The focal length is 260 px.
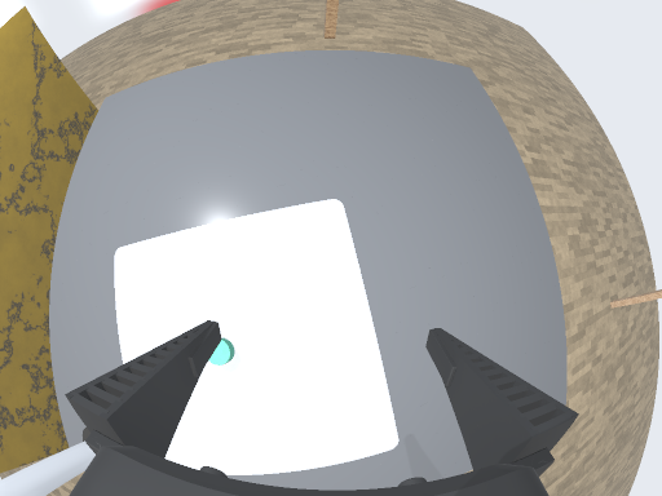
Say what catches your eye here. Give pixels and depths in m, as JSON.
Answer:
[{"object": "cap", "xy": [223, 353], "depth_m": 0.302}]

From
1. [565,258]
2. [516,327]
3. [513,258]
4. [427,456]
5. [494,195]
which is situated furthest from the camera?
[565,258]

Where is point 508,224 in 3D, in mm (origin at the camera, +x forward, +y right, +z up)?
(408, 338, 45)

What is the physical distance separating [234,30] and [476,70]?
2.366m

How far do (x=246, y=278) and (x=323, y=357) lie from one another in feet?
0.508

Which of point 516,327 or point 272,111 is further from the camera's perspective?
point 272,111

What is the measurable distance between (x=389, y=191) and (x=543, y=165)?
80.68 inches

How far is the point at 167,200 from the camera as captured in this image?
0.377 meters

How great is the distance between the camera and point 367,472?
0.282m

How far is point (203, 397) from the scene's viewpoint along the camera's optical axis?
30.0cm

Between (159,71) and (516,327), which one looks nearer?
(516,327)

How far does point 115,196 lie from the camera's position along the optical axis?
37.3 centimetres

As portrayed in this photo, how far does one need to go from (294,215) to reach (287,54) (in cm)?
43.8

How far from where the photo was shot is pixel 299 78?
1.549ft

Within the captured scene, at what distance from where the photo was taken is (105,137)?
412 millimetres

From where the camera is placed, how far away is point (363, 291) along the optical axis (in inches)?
14.12

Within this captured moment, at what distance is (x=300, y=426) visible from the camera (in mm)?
299

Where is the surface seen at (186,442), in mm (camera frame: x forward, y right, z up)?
(274, -223, -300)
